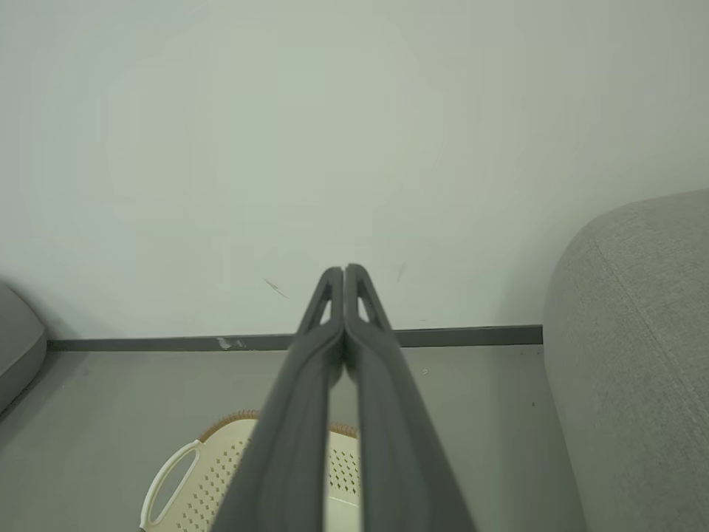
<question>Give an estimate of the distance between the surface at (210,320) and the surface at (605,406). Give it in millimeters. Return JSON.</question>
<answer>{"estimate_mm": 739}</answer>
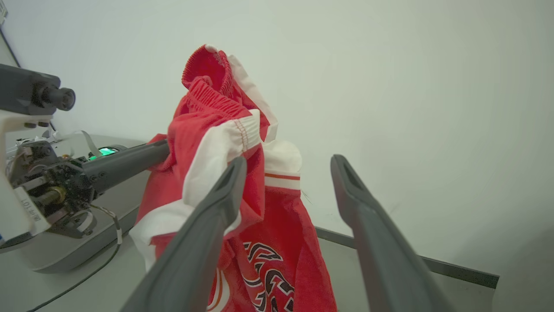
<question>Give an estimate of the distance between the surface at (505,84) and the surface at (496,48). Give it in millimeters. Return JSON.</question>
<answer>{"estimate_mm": 56}</answer>
